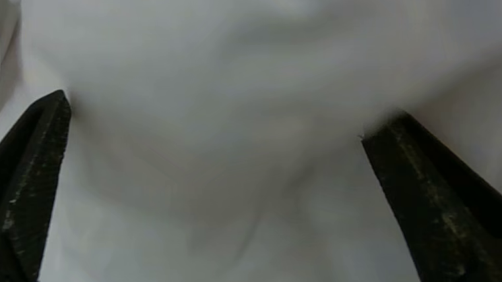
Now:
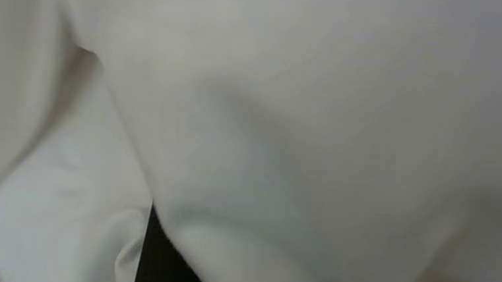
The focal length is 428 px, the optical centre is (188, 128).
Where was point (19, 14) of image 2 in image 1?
out of view
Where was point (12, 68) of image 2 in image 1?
out of view
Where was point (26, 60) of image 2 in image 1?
out of view
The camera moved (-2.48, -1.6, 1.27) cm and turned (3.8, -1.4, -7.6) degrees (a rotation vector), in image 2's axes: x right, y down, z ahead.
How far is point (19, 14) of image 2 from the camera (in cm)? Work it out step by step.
Same point in image 1: out of view, so can't triangulate
Depth: about 22.4 cm
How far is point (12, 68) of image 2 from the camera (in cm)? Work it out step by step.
Same point in image 1: out of view, so can't triangulate
Depth: about 25.9 cm
